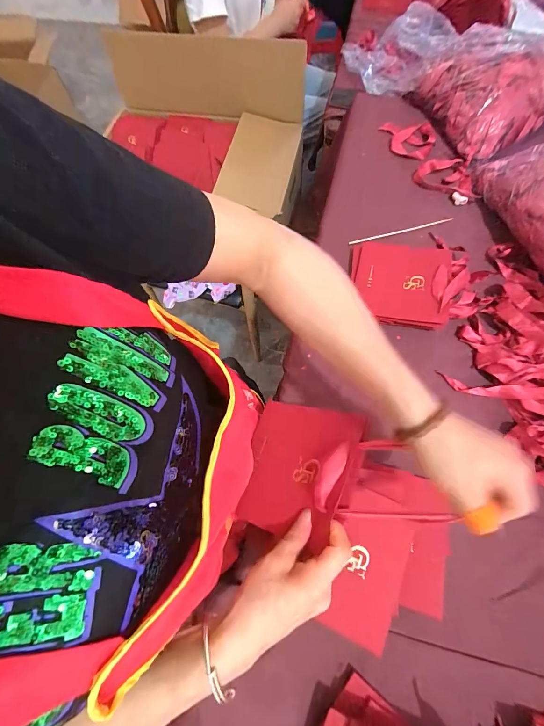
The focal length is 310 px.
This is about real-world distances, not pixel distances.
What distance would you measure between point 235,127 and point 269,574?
1242 mm

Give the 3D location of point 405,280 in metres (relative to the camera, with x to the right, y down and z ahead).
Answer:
(0.213, -0.131, 0.495)

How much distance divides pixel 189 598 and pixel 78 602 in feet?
0.348

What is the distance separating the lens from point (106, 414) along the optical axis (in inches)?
6.17

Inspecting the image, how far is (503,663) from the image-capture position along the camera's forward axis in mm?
342

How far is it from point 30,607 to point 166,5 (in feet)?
5.987

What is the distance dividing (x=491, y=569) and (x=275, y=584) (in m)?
0.293

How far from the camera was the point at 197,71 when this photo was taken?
104.5cm

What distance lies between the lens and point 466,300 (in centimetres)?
45.8

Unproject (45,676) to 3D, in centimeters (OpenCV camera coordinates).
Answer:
(-9.3, 12.8, 12.9)

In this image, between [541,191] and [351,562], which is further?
[541,191]

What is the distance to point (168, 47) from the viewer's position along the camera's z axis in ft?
3.271

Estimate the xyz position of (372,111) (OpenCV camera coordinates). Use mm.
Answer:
(220, -549, 679)

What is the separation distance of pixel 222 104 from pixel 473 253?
42.99 inches

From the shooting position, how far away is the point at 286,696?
34.6 cm

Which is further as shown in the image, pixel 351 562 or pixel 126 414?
pixel 351 562

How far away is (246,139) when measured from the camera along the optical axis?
1066 mm

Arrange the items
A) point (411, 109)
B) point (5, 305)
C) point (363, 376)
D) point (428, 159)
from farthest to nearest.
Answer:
point (411, 109) > point (428, 159) > point (363, 376) > point (5, 305)

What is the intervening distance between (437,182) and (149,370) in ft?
2.241

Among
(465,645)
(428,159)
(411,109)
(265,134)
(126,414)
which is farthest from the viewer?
(265,134)

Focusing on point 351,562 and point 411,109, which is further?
point 411,109

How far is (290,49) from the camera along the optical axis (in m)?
0.830

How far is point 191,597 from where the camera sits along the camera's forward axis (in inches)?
8.88
